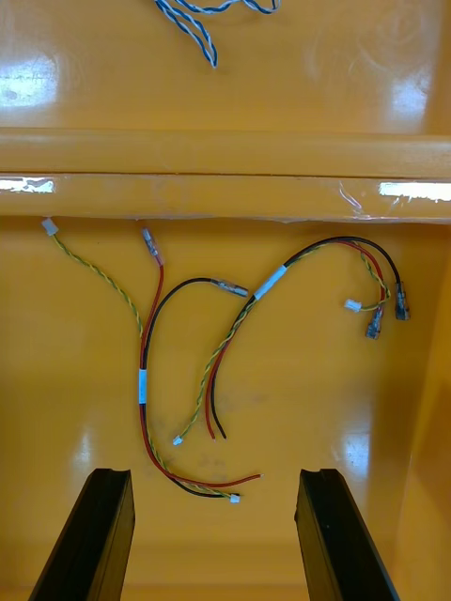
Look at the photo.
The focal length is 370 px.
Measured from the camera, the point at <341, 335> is 22.3 centimetres away.
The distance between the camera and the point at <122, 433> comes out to 23.7 centimetres.
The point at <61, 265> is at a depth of 20.8 centimetres.
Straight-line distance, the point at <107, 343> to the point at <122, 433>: 6.2 centimetres.
